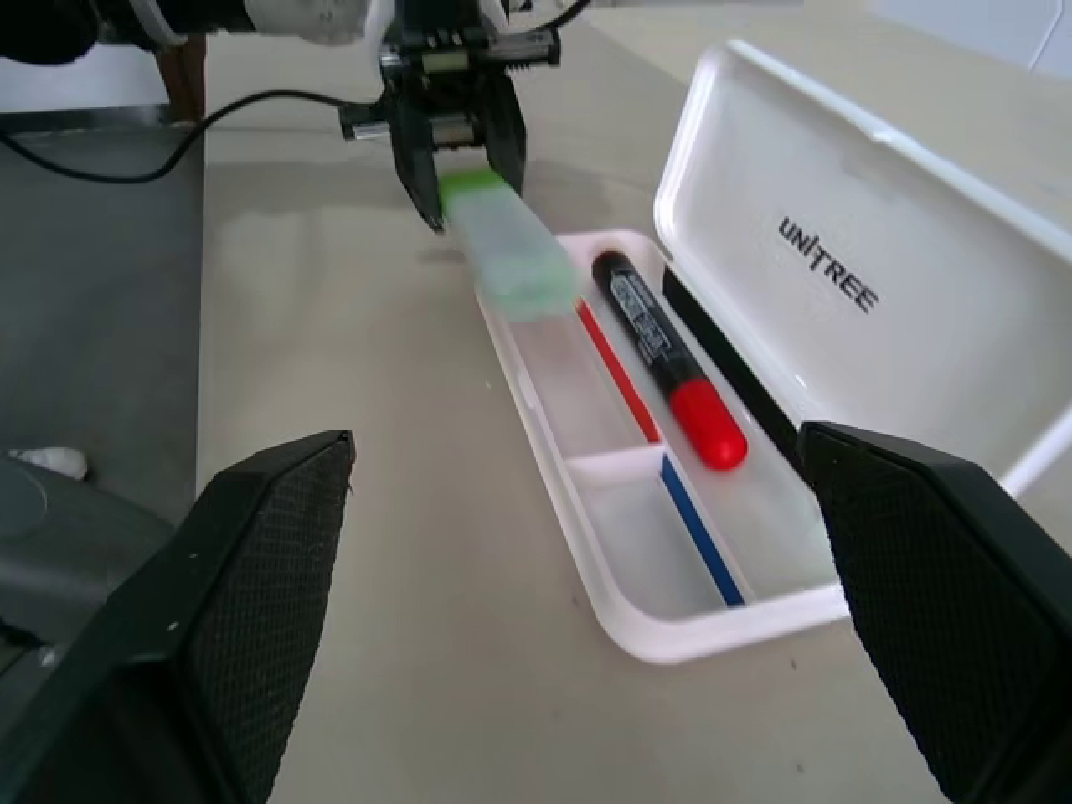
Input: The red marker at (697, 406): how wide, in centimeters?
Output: 1.7cm
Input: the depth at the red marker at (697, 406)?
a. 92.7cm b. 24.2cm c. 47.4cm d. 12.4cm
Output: b
